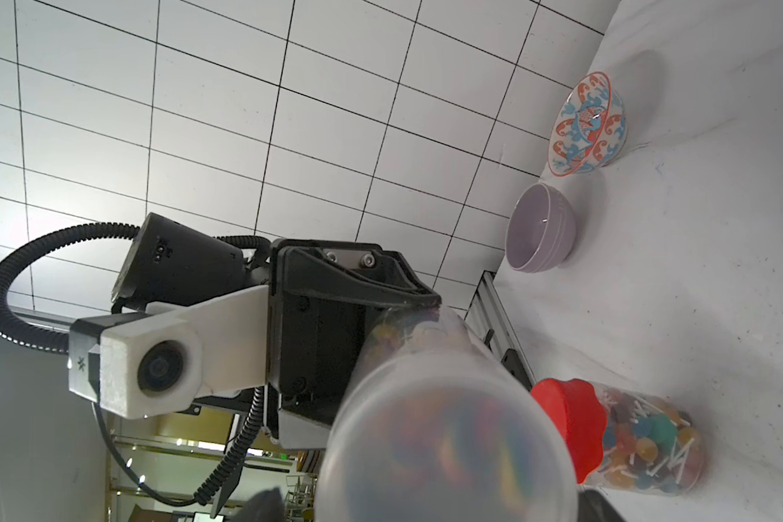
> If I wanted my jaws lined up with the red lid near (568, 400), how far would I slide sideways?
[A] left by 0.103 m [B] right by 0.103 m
B
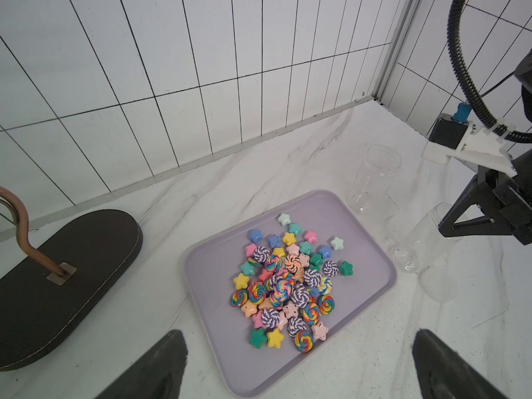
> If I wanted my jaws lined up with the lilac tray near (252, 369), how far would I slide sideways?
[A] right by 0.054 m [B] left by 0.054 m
B
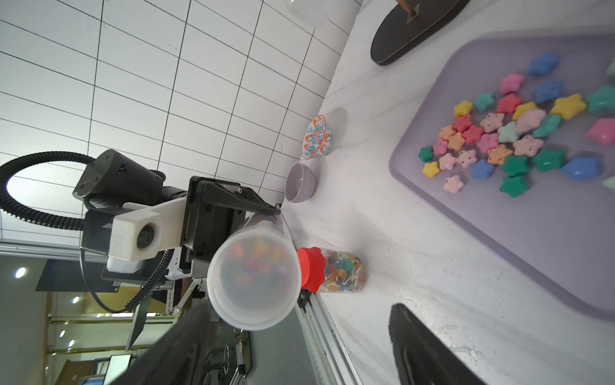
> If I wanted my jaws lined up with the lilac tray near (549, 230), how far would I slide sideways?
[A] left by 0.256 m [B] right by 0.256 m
B
